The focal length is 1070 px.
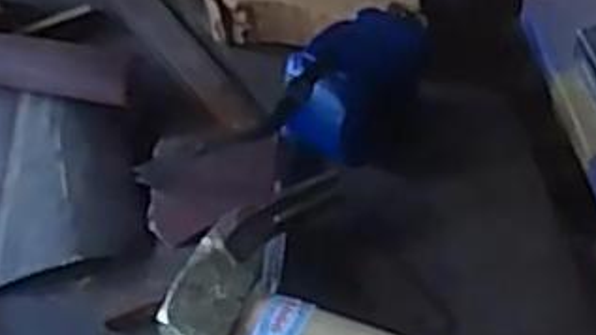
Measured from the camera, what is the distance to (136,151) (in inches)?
19.61

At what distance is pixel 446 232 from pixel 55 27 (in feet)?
0.742

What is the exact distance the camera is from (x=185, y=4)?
1.866 feet

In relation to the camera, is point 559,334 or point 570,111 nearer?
point 559,334

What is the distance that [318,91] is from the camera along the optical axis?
0.449 m

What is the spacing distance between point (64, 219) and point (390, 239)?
0.142 meters

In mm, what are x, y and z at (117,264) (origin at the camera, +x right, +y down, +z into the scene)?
(-78, 42, 482)

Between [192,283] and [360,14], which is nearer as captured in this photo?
[192,283]

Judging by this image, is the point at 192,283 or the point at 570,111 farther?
the point at 570,111

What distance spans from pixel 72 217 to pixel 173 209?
43 mm

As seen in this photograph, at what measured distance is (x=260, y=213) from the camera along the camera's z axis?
45.1 cm

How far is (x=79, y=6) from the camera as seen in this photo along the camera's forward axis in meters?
0.562

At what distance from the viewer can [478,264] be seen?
0.465 metres

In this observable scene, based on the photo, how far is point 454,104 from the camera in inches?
19.76

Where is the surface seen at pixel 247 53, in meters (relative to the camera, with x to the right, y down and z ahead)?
(-0.025, -0.058, 0.550)

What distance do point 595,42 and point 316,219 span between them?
0.504ft

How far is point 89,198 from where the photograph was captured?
48.7 centimetres

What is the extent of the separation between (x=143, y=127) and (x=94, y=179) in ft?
0.109

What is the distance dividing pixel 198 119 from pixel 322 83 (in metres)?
0.086

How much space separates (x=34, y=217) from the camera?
48.6 cm

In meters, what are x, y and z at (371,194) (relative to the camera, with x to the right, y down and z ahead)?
(0.034, 0.013, 0.490)
